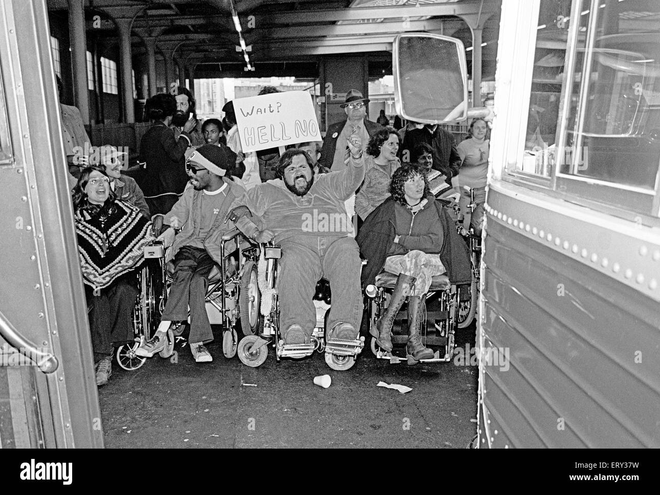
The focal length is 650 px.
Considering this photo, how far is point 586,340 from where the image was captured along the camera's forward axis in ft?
4.48

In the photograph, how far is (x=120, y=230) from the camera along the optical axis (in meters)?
4.52

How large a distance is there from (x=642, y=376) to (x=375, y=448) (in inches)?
101

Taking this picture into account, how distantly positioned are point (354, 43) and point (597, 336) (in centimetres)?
2001

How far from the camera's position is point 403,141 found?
721cm

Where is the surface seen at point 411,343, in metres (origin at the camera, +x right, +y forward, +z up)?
(0.58, 4.63, -0.68)

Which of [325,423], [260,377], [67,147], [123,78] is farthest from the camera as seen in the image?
[123,78]

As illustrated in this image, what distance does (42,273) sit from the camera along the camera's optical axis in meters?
1.84

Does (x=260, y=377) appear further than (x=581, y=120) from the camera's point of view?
Yes

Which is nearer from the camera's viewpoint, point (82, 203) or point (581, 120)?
point (581, 120)

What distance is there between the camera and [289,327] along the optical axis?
4496 mm

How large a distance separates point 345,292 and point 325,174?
3.27ft

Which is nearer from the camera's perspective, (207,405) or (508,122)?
(508,122)

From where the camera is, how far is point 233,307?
4.82m

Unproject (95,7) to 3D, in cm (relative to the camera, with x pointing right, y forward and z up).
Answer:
(-510, 1418, 522)

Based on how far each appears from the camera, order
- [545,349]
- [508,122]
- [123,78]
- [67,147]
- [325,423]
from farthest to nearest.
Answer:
1. [123,78]
2. [67,147]
3. [325,423]
4. [508,122]
5. [545,349]

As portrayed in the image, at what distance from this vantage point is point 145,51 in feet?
66.9

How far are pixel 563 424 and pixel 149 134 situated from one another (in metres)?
5.35

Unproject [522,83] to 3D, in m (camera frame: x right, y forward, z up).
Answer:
(0.58, 1.98, 0.50)

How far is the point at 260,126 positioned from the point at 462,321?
7.90 feet

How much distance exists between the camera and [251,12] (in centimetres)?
1515

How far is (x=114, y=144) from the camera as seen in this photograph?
13754 millimetres

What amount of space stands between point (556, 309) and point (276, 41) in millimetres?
19618
